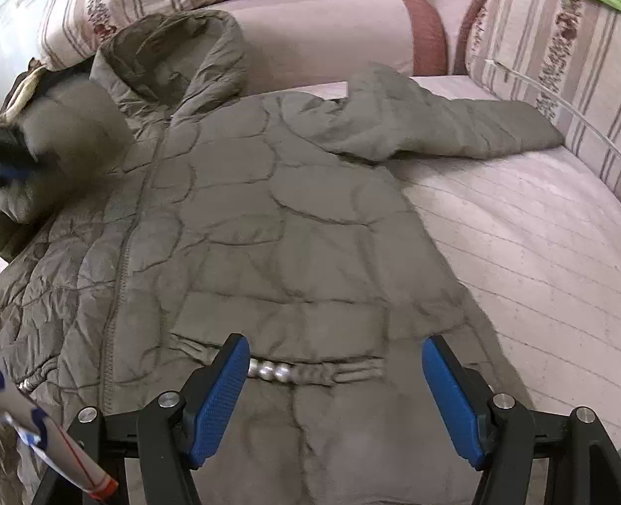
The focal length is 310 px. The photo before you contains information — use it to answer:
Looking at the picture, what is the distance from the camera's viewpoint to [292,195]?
0.278 m

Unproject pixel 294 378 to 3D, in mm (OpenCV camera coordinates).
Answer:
(-10, 73, 166)

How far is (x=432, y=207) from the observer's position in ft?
0.960

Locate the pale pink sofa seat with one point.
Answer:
(564, 234)

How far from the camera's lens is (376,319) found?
0.184 m

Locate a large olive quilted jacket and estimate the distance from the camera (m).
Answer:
(263, 234), 0.244 m

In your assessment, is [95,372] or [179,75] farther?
[179,75]

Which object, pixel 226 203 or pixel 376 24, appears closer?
pixel 226 203

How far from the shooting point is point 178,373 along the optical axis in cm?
16.6

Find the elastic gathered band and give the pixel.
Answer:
(312, 370)

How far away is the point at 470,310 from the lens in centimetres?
17.2

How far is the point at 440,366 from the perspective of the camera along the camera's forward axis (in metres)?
0.082

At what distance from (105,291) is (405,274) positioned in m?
0.250

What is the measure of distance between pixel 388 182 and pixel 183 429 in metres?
0.246

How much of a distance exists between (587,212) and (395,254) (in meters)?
0.301

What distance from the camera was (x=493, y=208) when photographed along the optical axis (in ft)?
0.934

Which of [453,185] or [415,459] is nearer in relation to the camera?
[415,459]

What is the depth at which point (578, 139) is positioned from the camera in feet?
1.058

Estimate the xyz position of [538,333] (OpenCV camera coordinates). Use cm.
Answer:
(18.2, 6.6, 18.9)

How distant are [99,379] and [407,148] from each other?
13.64 inches
